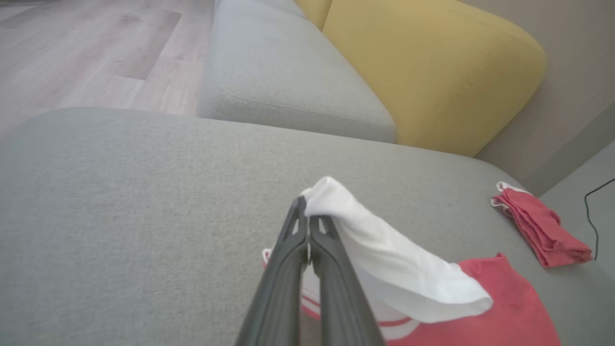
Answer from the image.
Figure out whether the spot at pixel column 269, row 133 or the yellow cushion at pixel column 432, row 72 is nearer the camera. The spot at pixel column 269, row 133
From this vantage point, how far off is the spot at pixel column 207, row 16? 196.1 centimeters
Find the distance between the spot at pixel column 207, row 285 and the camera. 20.1 centimeters
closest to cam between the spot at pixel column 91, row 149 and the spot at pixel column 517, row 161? The spot at pixel column 91, row 149
